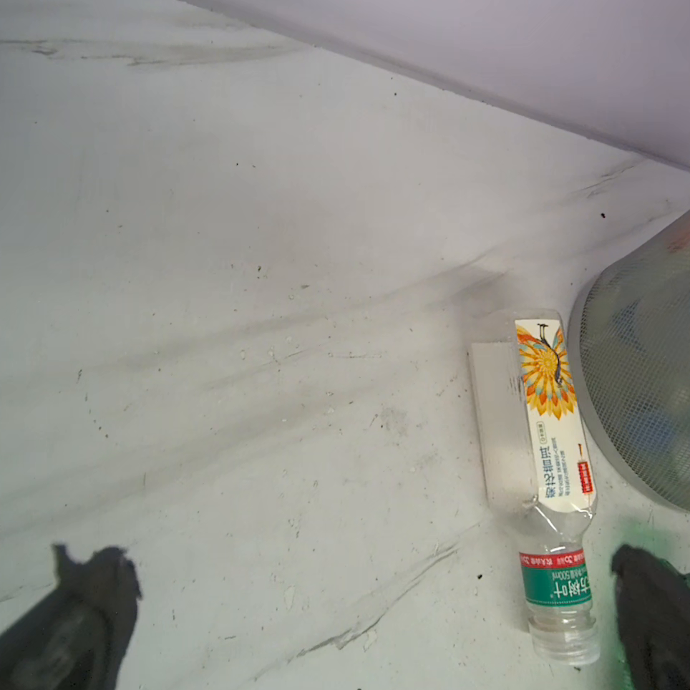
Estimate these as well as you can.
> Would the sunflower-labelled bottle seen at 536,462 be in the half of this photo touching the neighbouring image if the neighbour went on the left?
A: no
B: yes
A
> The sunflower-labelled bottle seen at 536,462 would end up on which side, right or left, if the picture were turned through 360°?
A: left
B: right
B
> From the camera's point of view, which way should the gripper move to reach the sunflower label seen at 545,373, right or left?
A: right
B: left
A
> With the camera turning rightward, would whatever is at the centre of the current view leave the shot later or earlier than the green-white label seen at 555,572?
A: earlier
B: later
A
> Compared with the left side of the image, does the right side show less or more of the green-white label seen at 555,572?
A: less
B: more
B
